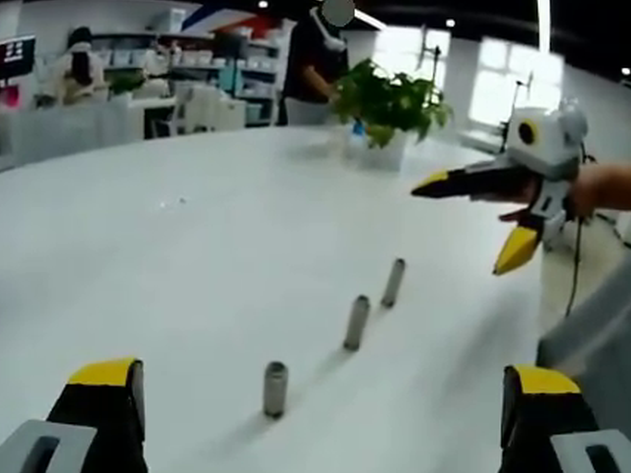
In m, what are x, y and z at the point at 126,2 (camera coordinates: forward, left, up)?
(3.131, 2.992, 3.519)

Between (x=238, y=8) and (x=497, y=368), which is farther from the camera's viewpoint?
(x=238, y=8)

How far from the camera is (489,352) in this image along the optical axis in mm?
278

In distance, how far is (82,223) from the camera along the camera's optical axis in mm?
414

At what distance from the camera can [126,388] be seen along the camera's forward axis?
7.6 cm

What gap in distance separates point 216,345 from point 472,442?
0.23 metres

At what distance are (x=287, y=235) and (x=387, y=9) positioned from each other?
17.191 feet

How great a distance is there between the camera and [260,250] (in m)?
0.42

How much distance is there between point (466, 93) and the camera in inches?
160.93

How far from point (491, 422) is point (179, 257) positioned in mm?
391

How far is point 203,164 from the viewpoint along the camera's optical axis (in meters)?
0.76

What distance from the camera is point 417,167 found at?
100.2cm

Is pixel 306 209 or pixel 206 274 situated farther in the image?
pixel 306 209

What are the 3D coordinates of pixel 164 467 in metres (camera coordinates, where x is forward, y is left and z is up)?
(0.150, 0.103, -0.156)

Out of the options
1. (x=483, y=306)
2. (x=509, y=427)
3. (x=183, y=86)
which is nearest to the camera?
(x=509, y=427)

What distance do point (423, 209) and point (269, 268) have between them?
396 millimetres

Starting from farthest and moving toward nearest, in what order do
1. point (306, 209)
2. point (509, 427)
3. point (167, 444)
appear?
point (306, 209) > point (167, 444) > point (509, 427)

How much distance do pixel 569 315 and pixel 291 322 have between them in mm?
322

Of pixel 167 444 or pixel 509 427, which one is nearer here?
pixel 509 427

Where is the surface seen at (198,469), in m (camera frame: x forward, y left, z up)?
(0.156, 0.080, -0.156)

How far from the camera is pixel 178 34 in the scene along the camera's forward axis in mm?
3848

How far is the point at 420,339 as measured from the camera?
11.64 inches

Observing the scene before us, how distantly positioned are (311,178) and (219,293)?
47.1 cm
